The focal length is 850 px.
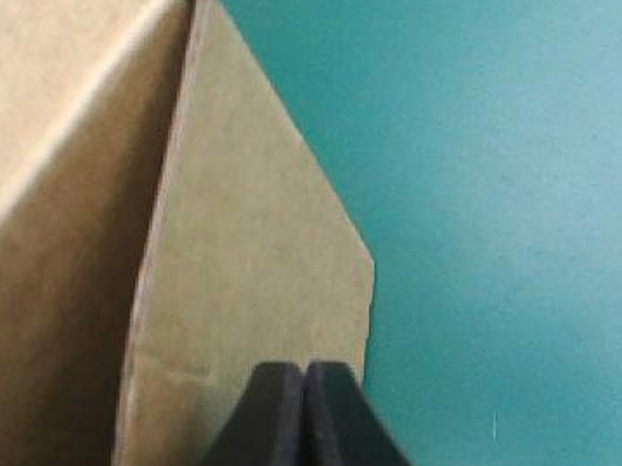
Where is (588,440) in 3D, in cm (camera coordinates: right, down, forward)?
(8.0, 6.0, 25.4)

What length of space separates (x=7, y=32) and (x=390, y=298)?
0.20 metres

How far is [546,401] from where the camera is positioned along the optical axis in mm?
258

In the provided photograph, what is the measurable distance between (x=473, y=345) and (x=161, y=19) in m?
0.19

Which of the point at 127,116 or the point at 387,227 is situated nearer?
the point at 127,116

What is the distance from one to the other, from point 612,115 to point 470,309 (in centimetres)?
7.3

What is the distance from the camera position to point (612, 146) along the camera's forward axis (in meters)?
0.26

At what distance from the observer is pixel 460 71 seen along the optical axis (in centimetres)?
27.4

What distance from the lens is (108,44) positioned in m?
0.09

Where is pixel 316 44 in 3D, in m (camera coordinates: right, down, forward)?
(0.002, -0.064, 0.287)

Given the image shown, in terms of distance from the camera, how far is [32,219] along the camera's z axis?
0.09 meters

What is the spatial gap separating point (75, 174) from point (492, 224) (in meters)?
0.19

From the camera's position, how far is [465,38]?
10.80 inches

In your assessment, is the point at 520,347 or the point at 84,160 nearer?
the point at 84,160

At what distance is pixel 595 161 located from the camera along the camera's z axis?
0.855 feet

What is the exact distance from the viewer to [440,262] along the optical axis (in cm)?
27.0

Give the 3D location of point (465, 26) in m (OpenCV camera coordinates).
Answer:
(0.050, -0.066, 0.275)

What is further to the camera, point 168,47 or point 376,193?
point 376,193

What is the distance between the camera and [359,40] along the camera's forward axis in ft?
0.93

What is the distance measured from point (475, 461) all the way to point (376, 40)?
136 millimetres
